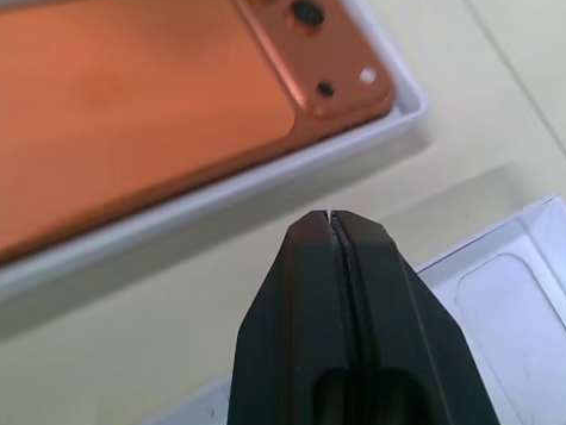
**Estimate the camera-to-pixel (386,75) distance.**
8 in

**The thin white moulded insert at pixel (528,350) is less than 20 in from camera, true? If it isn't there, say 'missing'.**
Yes

